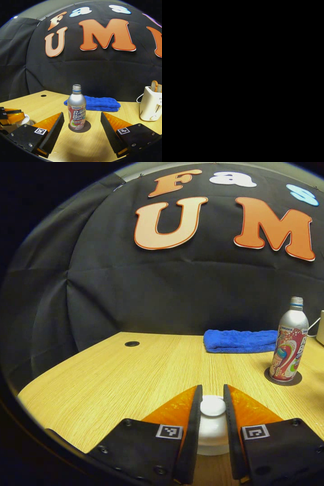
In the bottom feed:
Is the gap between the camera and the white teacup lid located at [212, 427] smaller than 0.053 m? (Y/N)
N
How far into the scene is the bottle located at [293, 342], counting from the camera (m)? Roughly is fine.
0.17 m
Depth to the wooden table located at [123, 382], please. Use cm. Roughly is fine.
28 cm
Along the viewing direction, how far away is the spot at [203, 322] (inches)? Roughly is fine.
22 in
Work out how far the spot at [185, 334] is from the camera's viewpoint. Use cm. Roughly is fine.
62 cm
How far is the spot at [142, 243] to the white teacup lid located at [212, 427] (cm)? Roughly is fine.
66 cm
